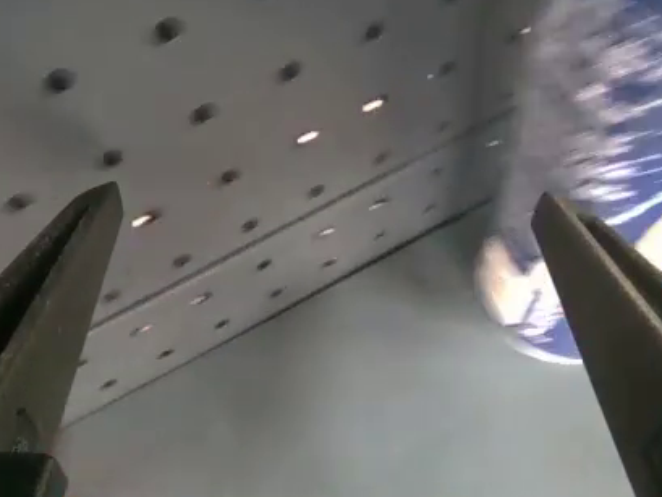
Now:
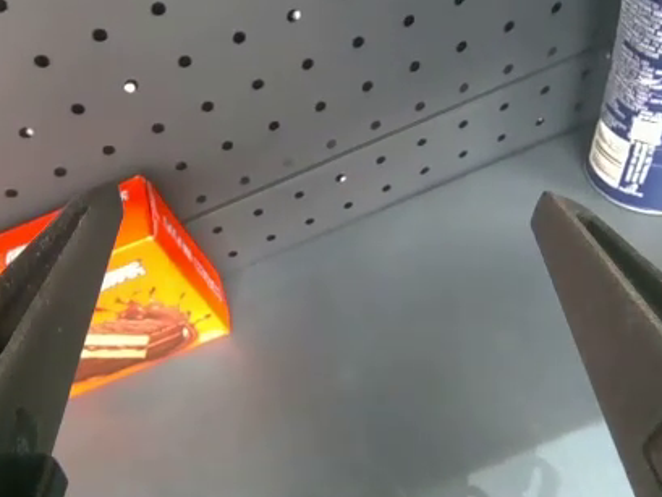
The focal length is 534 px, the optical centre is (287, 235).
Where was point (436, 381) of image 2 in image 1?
out of view
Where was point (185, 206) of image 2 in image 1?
out of view
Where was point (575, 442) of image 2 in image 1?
out of view
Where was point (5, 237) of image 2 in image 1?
out of view
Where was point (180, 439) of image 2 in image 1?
out of view
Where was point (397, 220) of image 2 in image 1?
[295, 334]
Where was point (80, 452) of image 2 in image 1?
out of view
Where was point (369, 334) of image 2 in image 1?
out of view
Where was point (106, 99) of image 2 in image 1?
out of view
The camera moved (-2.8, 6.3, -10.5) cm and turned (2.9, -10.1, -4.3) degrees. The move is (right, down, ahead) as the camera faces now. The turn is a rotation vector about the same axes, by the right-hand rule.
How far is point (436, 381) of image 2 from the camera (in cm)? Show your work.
Match in image 1: out of view, so can't triangulate
Depth by eye ≈ 25.9 cm
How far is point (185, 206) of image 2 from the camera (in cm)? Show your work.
Match in image 1: out of view, so can't triangulate
Depth by eye ≈ 28.2 cm
